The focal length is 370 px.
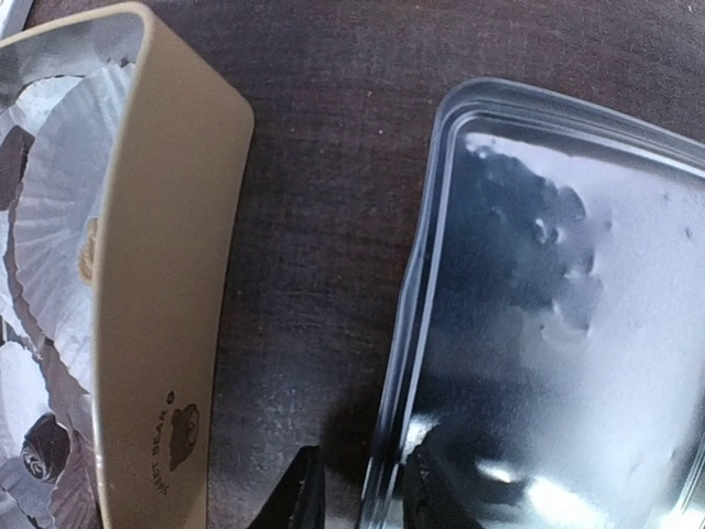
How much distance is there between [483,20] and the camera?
9.0 cm

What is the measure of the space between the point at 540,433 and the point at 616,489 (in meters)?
0.041

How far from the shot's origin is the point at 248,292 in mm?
99

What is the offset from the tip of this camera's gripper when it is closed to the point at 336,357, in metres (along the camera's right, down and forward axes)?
(-0.007, -0.029, 0.004)

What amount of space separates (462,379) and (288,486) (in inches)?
1.97

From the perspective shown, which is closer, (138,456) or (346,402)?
(138,456)

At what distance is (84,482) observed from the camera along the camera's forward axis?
98 millimetres

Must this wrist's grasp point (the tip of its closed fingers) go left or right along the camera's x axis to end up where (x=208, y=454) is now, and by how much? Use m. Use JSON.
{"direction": "left", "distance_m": 0.049}

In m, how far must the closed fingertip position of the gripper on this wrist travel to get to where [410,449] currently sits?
0.013

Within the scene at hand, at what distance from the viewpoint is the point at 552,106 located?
86mm

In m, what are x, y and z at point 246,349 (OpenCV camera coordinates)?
(-0.031, 0.024, 0.099)

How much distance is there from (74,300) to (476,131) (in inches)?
5.07

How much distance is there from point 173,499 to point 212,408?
0.031m

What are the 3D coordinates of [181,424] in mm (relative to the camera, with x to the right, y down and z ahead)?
(-45, 42, 82)

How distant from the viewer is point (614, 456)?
0.084m

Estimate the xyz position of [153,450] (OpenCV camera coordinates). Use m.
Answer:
(-0.047, 0.043, 0.070)

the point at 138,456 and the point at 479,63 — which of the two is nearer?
the point at 138,456

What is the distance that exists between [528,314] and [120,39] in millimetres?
122

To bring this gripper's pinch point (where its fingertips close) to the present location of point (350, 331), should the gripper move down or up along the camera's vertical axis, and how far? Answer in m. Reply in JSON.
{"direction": "up", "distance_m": 0.037}

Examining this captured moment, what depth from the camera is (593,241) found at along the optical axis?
0.086 m

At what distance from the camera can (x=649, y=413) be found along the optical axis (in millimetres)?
83

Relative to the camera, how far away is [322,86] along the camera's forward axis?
96 millimetres

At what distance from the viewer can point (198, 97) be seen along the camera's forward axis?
6.8 centimetres

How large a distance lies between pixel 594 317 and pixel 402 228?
0.058 meters
